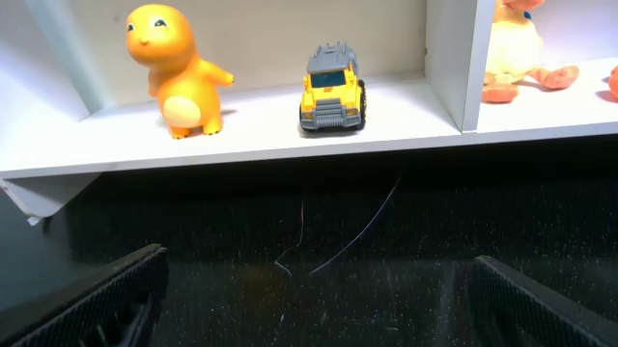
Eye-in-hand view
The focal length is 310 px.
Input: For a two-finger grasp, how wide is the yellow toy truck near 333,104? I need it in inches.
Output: 2 inches.
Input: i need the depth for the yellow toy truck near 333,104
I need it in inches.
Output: 11 inches.
